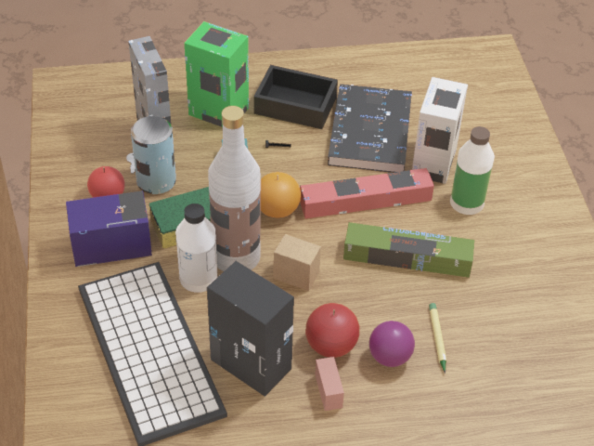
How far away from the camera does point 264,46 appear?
3.116m

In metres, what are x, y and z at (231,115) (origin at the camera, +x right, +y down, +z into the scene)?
(-0.091, -0.149, 1.552)

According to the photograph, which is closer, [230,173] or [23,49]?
[230,173]

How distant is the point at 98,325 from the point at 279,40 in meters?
1.639

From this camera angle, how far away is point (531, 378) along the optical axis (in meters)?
1.629

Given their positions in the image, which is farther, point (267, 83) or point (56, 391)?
point (267, 83)

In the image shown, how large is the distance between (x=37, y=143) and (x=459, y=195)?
73.0 cm

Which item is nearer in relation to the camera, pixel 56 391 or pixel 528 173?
pixel 56 391

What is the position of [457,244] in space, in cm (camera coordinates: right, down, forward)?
(25.0, 3.4, 175.0)

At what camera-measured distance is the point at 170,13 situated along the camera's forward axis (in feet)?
10.530

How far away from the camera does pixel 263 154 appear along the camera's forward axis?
193.5 centimetres

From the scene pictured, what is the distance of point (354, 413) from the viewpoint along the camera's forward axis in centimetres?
158.1

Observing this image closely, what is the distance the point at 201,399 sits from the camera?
1575 millimetres

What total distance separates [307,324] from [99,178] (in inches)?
17.39

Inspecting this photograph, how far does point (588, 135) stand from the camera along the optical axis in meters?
2.901

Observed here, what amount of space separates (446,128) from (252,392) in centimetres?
54.0

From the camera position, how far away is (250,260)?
173.9 cm
